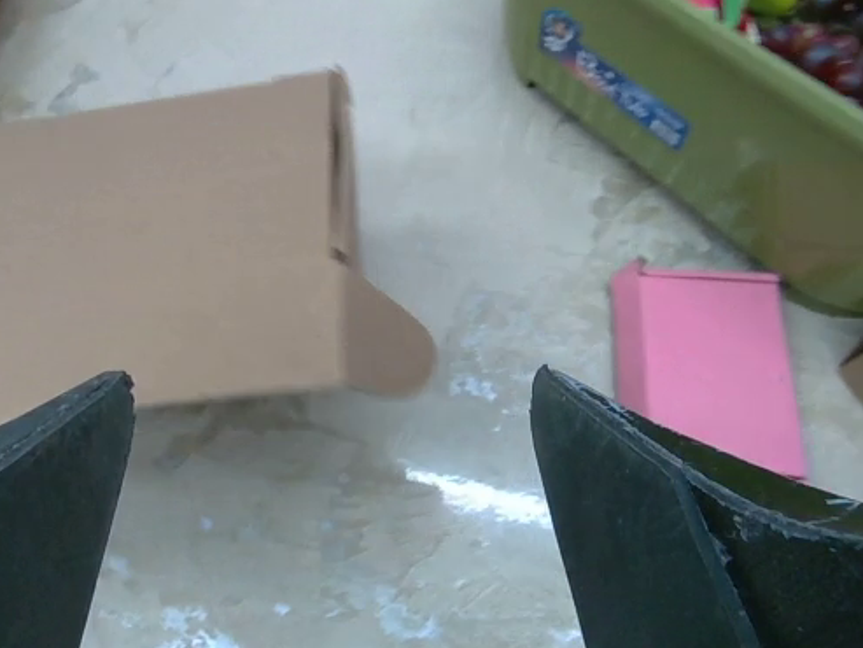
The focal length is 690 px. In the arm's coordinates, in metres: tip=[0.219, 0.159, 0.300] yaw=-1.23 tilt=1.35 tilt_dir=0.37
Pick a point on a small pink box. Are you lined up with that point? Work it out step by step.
Small pink box: at (702, 361)
Spot straight below the gripper: (403, 552)
Offset right in the picture ≈ 0.181 m
Offset up in the picture ≈ 0.098 m
Picture right, in the arm's axes = (cos(yaw), sin(yaw)) = (cos(-1.23), sin(-1.23)) = (0.334, -0.942)
Picture up, in the arm's axes = (-sin(yaw), cos(yaw)) = (0.942, 0.334)
Move = offset right · picture right + offset up · picture up = 0.181 · (0.334, -0.942) + 0.098 · (0.942, 0.334) = (0.153, -0.138) m
Goal = tip + move = (0.219, 0.159) + (0.153, -0.138) = (0.372, 0.021) m
Distance to move = √(0.153² + (-0.138)²) = 0.206 m
Lined up (within 0.02 m)? 0.206 ≥ 0.02, so no
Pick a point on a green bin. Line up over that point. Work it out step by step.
Green bin: at (765, 151)
Spot straight below the gripper: (403, 552)
Offset right in the picture ≈ 0.202 m
Offset up in the picture ≈ 0.178 m
Picture right, in the arm's axes = (cos(yaw), sin(yaw)) = (cos(-1.23), sin(-1.23)) = (0.334, -0.942)
Picture up, in the arm's axes = (-sin(yaw), cos(yaw)) = (0.942, 0.334)
Move = offset right · picture right + offset up · picture up = 0.202 · (0.334, -0.942) + 0.178 · (0.942, 0.334) = (0.235, -0.131) m
Goal = tip + move = (0.219, 0.159) + (0.235, -0.131) = (0.454, 0.028) m
Distance to move = √(0.235² + (-0.131)²) = 0.269 m
Already lined up (within 0.02 m)? 0.269 ≥ 0.02, so no
